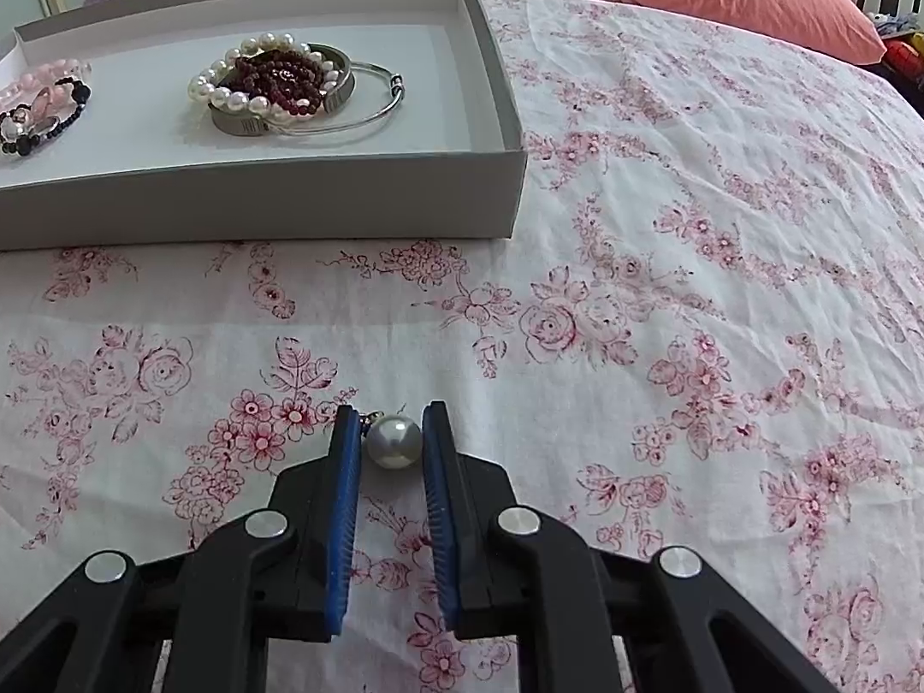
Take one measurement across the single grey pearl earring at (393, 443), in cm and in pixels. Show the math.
Real span ≈ 1.3 cm
Edge pixels: (393, 413), (393, 470)
Span in pixels = 470 − 413 = 57 px
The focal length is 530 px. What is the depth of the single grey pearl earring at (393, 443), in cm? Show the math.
Distance from the camera = focal length × real span ÷ span in pixels = 530 × 1.3 ÷ 57 = 12.1 cm
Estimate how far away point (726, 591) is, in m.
0.056
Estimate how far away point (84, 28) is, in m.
0.290
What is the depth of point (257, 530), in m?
0.076
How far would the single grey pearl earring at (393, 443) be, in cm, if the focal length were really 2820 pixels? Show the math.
Distance from the camera = focal length × real span ÷ span in pixels = 2820 × 1.3 ÷ 57 = 64.3 cm
